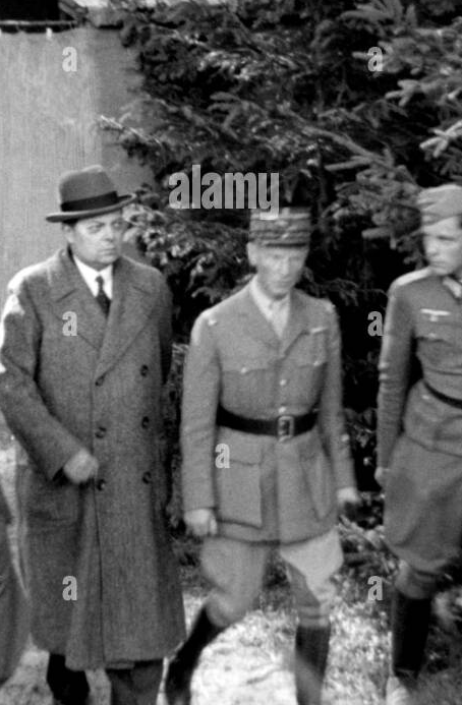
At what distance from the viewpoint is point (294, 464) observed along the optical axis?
4.84 m

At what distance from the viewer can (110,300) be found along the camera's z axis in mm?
4820

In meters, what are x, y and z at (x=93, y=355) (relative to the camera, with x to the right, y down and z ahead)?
(-0.45, 0.01, 4.79)

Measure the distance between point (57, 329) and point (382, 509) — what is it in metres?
2.17

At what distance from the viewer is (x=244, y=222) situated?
6.70 meters

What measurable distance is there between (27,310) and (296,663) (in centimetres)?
146

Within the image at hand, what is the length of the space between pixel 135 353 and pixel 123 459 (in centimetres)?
35

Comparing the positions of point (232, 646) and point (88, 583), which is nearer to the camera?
point (88, 583)

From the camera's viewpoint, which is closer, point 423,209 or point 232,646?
point 423,209

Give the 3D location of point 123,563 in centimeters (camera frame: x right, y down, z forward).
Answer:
(-35, 68, 480)

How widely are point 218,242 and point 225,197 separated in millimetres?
251

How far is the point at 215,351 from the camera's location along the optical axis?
481 cm

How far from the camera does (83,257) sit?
478cm

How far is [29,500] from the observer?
492cm

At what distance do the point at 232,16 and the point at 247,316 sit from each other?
6.75 ft

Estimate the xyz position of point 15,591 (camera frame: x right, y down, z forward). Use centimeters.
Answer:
(-66, 73, 455)

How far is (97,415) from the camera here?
4.79 meters

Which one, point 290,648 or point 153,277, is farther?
point 290,648

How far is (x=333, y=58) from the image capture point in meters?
6.22

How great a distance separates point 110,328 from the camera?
15.7 ft

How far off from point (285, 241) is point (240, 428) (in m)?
0.65
